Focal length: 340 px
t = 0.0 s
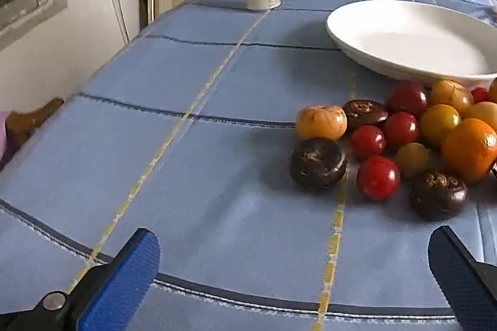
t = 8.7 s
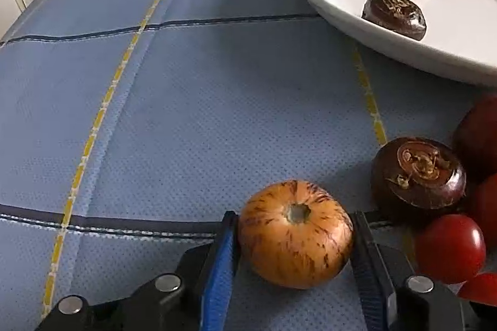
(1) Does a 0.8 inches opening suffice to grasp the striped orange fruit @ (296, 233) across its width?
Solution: No.
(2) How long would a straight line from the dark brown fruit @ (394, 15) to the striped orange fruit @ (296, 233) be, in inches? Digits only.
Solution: 5.7
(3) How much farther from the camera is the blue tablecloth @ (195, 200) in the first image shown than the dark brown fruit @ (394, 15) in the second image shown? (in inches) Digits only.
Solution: 1.8
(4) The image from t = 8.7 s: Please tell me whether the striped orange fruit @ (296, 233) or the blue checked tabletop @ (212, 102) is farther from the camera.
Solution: blue checked tabletop
